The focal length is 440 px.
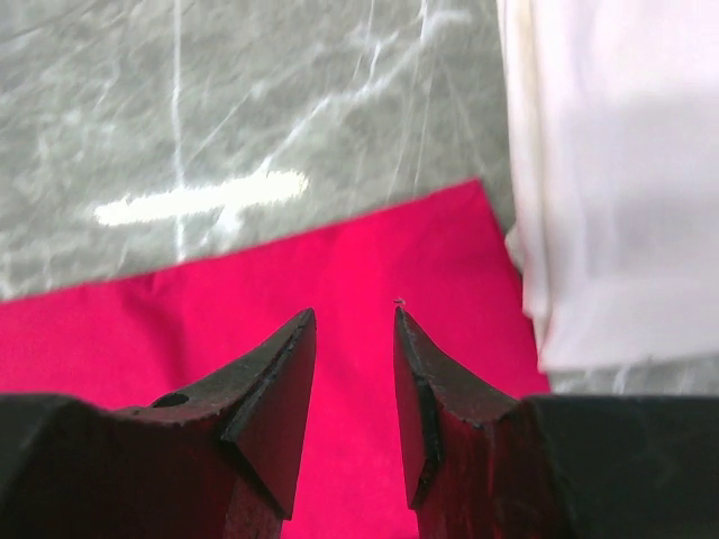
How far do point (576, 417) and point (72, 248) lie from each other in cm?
27.4

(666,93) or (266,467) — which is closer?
(266,467)

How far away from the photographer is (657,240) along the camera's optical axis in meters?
0.192

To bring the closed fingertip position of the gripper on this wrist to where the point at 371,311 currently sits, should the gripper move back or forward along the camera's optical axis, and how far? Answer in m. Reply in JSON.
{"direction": "forward", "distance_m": 0.080}

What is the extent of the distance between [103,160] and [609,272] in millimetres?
255

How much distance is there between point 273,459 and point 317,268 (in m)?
0.142

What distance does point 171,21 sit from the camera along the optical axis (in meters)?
0.211

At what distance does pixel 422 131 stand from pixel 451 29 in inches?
1.84

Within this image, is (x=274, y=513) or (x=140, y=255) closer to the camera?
(x=274, y=513)

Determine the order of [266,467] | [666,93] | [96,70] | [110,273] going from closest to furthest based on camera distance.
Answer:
[266,467] < [666,93] < [96,70] < [110,273]

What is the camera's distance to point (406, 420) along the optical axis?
0.337 ft

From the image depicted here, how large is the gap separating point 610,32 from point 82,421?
217mm

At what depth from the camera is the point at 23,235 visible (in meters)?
0.241

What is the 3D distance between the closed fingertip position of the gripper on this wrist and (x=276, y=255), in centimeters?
9.3

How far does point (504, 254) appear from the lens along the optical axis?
0.216m

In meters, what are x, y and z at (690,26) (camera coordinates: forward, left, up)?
(0.175, -0.129, 0.096)

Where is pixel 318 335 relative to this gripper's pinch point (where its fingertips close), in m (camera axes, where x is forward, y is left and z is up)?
(0.084, 0.021, -0.017)

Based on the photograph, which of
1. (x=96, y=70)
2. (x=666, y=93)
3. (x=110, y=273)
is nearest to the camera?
(x=666, y=93)

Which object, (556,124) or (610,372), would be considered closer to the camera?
(556,124)

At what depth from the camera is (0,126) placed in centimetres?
22.9

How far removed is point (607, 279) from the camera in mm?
197

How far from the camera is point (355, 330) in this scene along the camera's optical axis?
0.232m

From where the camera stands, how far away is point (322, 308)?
0.759 ft

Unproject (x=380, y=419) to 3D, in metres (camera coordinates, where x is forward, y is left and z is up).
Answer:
(0.240, -0.006, -0.083)

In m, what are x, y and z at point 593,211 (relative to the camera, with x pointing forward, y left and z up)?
(0.191, -0.098, 0.024)

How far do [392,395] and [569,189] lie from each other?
135mm

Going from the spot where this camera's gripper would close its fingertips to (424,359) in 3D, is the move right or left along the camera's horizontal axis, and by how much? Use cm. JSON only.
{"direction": "right", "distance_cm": 1.8}
